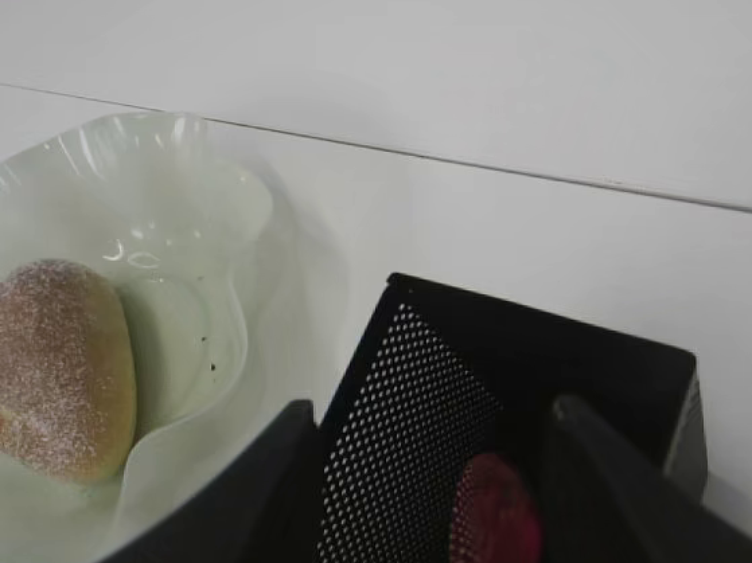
Prompt: How far in front of the tool tip does the wavy green plate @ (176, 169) sit along the tool axis, ignoring sideways offset? Tell me briefly.
Response: Roughly 227 mm.

Prompt: How much space is there between your fingertips and the bread? Answer in a sentence.
Response: It measures 208 mm.

Prompt: What's the sideways correction so the jaws line up with the wavy green plate? Answer in a sentence.
Response: My estimate is 120 mm to the left.

